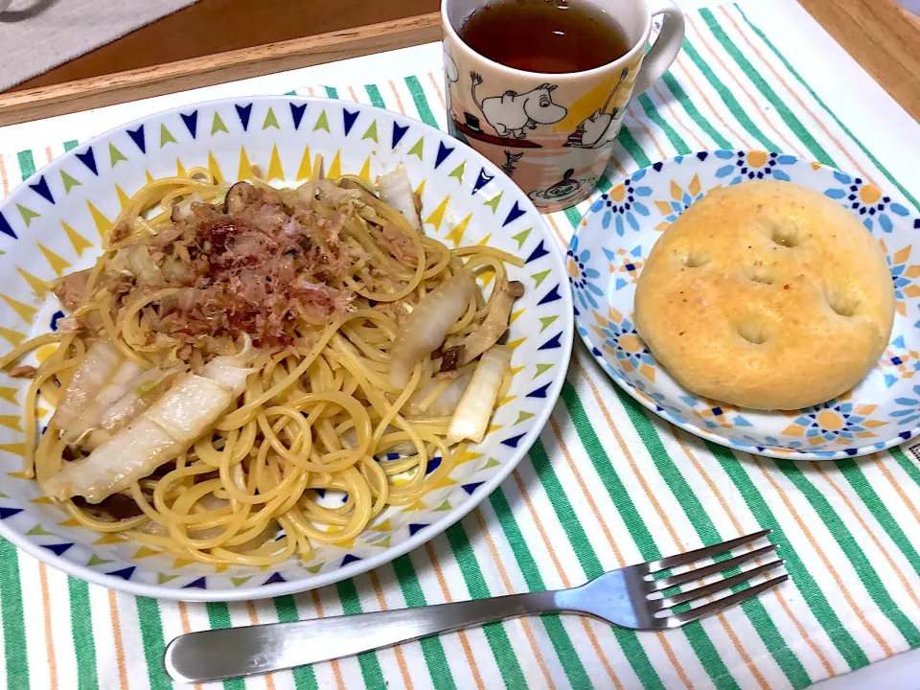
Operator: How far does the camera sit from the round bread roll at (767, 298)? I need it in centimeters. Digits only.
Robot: 30.8
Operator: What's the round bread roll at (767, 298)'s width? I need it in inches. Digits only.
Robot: 3.8
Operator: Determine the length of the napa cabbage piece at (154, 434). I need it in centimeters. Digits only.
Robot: 7.6
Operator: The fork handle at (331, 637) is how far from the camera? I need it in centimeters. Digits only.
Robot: 26.6
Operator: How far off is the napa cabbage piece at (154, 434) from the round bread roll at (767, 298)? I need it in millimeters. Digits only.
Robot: 219
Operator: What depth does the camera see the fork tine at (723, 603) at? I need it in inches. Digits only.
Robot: 10.9
